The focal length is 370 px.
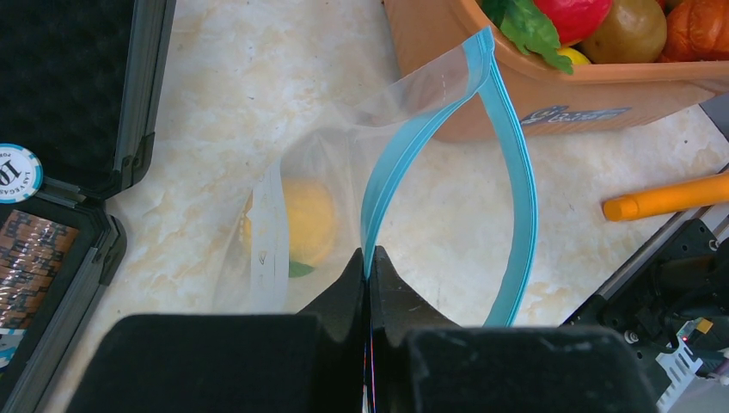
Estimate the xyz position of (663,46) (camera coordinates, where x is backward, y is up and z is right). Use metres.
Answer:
(-0.306, 0.134, 0.244)

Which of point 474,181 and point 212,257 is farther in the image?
point 474,181

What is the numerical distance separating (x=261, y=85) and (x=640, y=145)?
0.461 meters

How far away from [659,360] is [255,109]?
1.610 ft

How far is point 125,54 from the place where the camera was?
24.2 centimetres

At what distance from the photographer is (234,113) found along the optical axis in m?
0.355

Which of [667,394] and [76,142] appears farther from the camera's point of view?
[667,394]

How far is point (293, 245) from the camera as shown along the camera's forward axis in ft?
1.004

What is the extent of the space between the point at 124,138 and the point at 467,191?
1.001 ft

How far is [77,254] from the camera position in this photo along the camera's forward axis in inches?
9.89

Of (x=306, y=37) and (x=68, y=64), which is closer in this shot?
(x=68, y=64)

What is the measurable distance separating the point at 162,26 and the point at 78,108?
86 millimetres

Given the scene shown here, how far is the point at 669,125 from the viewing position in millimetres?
486

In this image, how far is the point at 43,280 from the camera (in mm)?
239

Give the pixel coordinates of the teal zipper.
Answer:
(403, 163)

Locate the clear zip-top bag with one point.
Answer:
[327,172]

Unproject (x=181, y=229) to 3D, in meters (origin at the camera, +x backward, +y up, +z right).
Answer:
(-0.319, -0.020, -0.163)

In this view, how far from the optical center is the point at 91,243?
0.836 ft

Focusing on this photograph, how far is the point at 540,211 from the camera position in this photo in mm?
406
